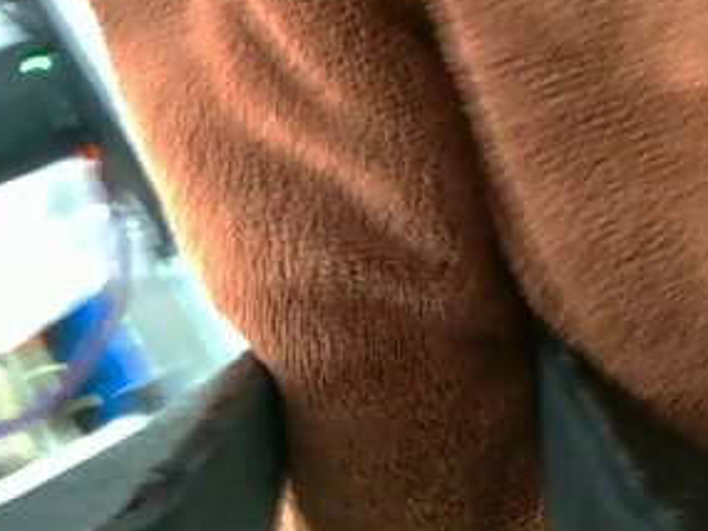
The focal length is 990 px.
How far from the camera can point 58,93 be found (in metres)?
0.494

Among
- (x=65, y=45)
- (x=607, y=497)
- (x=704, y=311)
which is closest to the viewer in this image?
(x=607, y=497)

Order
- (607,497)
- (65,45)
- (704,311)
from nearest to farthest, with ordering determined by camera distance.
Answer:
1. (607,497)
2. (704,311)
3. (65,45)

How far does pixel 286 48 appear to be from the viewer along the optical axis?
108 millimetres

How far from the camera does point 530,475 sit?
0.134 m

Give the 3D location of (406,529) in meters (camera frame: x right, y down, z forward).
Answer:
(0.007, 0.034, 0.129)

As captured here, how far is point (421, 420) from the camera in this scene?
123mm

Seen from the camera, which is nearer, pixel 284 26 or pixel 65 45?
pixel 284 26

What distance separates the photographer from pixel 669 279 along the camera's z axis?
4.15 inches

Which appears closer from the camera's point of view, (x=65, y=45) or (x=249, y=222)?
(x=249, y=222)

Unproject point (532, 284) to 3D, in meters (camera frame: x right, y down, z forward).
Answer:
(0.021, 0.002, 0.116)

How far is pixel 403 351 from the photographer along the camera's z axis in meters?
0.119

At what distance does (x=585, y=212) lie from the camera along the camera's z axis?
107 millimetres

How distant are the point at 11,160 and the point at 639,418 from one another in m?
0.437

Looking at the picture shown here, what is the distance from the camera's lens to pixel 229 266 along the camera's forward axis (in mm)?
121

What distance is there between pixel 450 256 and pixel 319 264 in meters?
0.015

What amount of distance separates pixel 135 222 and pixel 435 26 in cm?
41.1

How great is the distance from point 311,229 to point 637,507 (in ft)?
0.166

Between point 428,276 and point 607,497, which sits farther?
point 428,276

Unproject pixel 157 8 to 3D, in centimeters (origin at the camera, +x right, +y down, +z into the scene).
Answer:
(-2.3, -3.1, 12.0)

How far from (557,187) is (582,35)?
19 millimetres

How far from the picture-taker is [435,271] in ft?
0.377
